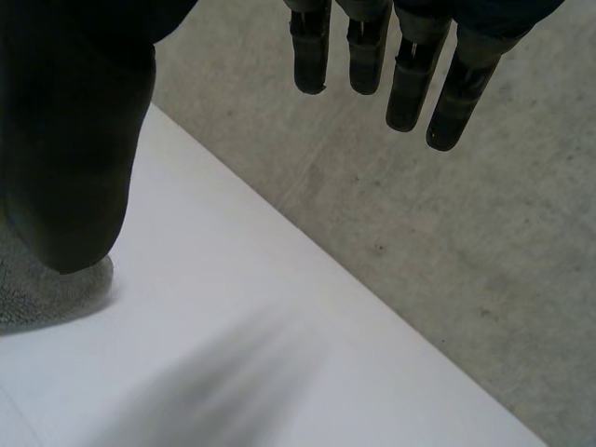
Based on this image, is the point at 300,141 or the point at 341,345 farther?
the point at 300,141

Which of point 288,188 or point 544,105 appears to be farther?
point 288,188

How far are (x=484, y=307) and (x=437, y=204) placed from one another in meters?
0.19

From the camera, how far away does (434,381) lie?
22.43 inches

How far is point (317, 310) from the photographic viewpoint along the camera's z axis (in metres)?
0.56

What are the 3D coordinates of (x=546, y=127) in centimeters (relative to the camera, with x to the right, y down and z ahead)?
(37.3, -13.9, 53.9)

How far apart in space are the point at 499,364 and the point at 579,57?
48.6cm

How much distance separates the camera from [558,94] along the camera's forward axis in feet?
1.73

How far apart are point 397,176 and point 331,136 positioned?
14.4 cm

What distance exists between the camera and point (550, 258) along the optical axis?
0.56 metres

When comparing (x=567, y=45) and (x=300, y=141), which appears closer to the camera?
(x=567, y=45)

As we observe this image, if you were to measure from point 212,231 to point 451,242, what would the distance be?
394mm

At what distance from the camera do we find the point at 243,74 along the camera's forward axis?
753mm

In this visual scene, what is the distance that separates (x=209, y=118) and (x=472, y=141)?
0.53m

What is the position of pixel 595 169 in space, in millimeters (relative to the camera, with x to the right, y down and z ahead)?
(431, -73, 521)

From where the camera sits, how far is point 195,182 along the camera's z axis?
65.3 cm

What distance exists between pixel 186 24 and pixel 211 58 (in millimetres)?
103

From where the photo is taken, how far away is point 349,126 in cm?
67.0

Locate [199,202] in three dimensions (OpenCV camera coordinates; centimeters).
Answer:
(-15.6, -3.0, 60.5)

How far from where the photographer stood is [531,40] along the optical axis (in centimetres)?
53.3

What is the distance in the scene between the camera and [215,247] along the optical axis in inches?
21.07
